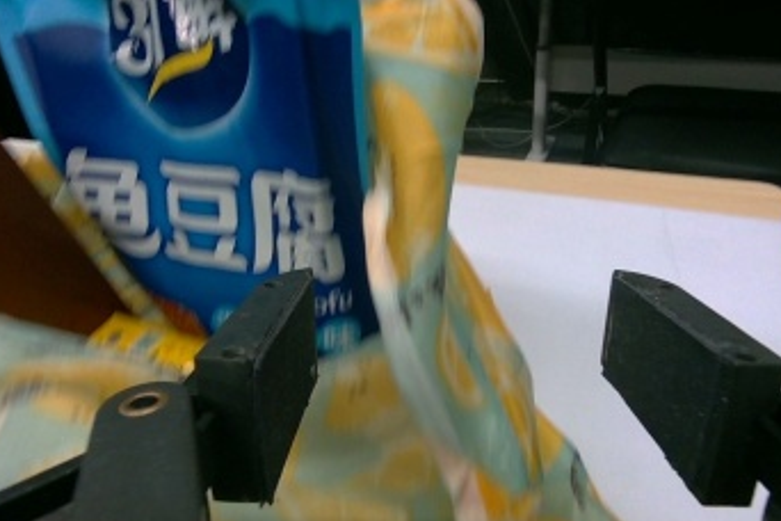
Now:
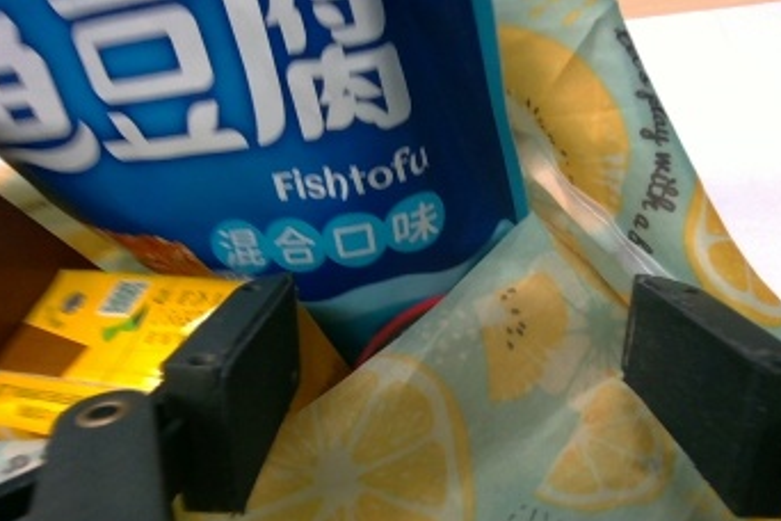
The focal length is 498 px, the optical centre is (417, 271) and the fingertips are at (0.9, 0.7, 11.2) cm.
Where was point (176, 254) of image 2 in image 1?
[189, 318]
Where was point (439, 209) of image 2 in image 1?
[357, 328]
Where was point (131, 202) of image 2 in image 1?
[170, 283]
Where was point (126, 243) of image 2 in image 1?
[161, 304]
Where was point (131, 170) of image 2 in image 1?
[174, 266]
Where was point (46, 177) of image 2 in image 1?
[124, 258]
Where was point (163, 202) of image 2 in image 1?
[191, 284]
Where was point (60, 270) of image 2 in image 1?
[115, 312]
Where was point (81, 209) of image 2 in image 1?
[140, 275]
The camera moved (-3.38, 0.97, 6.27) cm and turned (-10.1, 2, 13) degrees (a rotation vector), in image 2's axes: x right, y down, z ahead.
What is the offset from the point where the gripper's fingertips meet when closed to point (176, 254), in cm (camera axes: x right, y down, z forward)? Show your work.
Same point in image 1: (189, 318)
Lens distortion: small
Corrected for the turn = (189, 318) rotated by (10.1, -2, -13) degrees = (177, 283)
Disparity in y = 283 - 254 = 29 px
Pixels from centre = 283 - 271 = 12 px
Depth = (focal length * move down - pixels from centre * move ahead) / disparity = (498 * 0.97 - 12 * 6.27) / 29 = (483.06 - 75.24) / 29 = 407.82 / 29 = 14.1 cm
Right of the camera = (x - centre x) * depth / focal length = (176 - 417) * 14.1 / 498 = -6.8 cm
Down from the camera = (y - centre y) * depth / focal length = (254 - 271) * 14.1 / 498 = -0.5 cm
From the fingertips = (right, down, depth) - fingertips = (-6.8, -0.5, 14.1) - (0.9, 0.7, 11.2) = (-7.7, -1.2, 2.9) cm
Between the fingers? no
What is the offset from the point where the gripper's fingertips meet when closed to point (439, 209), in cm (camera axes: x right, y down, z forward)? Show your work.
Same point in image 1: (357, 328)
Lens distortion: small
Corrected for the turn = (357, 328) rotated by (10.1, -2, -13) degrees = (344, 255)
Disparity in x = 344 - 439 = -95 px
Pixels from centre = 344 - 417 = -73 px
Depth = (focal length * move right - pixels from centre * move ahead) / disparity = (498 * (-3.38) - (-73) * 6.27) / (-95) = (-1683.24 - (-457.71)) / (-95) = -1225.53 / (-95) = 12.9 cm
Right of the camera = (x - centre x) * depth / focal length = (439 - 417) * 12.9 / 498 = 0.6 cm
Down from the camera = (y - centre y) * depth / focal length = (209 - 271) * 12.9 / 498 = -1.6 cm
From the fingertips = (right, down, depth) - fingertips = (0.6, -1.6, 12.9) - (0.9, 0.7, 11.2) = (-0.3, -2.3, 1.7) cm
Between the fingers? no
